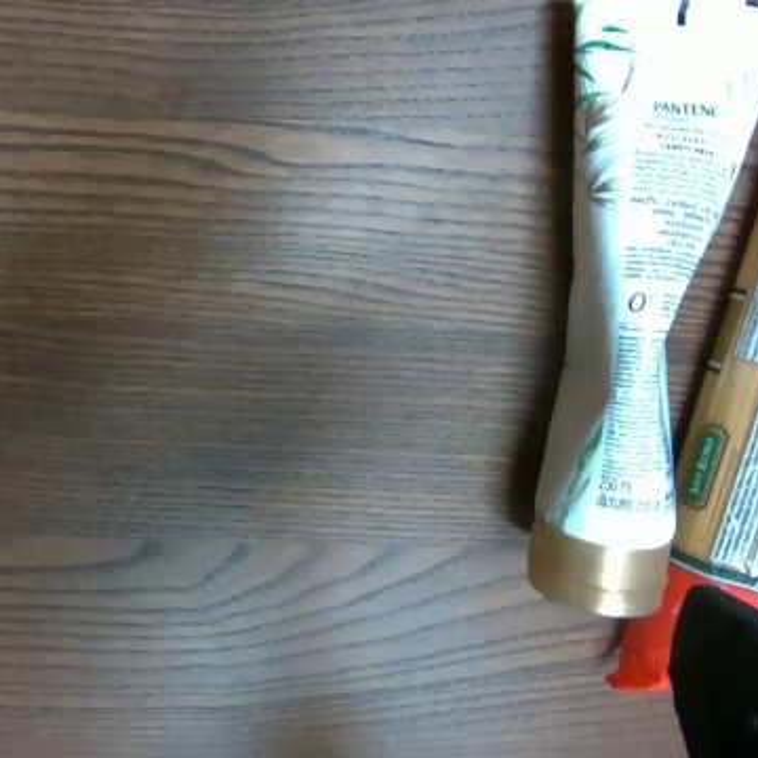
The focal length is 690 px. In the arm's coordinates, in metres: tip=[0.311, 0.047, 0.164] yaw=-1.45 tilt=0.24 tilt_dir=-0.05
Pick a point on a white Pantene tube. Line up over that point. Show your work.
White Pantene tube: at (674, 60)
Spot straight below the gripper: (280, 371)
Gap right in the image: about 0.126 m
Gap up in the image: about 0.109 m
Image right, in the arm's axes = (cos(yaw), sin(yaw)) = (cos(-1.45), sin(-1.45)) = (0.121, -0.993)
Image up, in the arm's axes = (-sin(yaw), cos(yaw)) = (0.993, 0.121)
Move = gap right * image right + gap up * image up = 0.126 * (0.121, -0.993) + 0.109 * (0.993, 0.121) = (0.123, -0.112) m
New position = tip + move = (0.311, 0.047) + (0.123, -0.112) = (0.434, -0.065) m
Length of the move = sqrt(0.123^2 + (-0.112)^2) = 0.166 m
Lined up already (within 0.02 m)? 0.166 >= 0.02, so no
